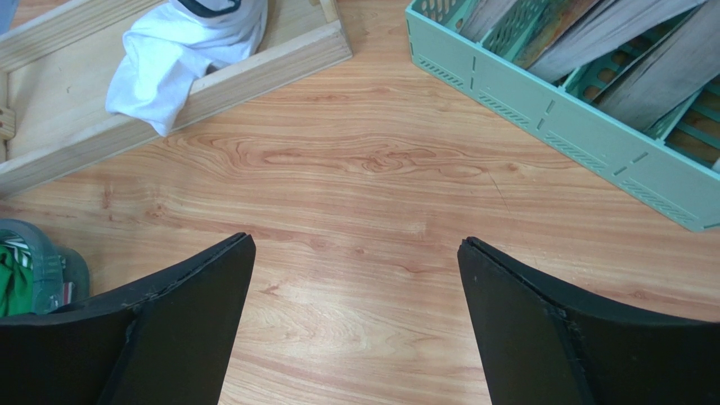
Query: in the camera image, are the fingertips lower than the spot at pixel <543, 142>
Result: yes
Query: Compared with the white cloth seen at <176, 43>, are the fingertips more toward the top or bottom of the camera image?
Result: bottom
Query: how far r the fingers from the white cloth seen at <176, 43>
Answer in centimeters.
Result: 40.5 centimeters
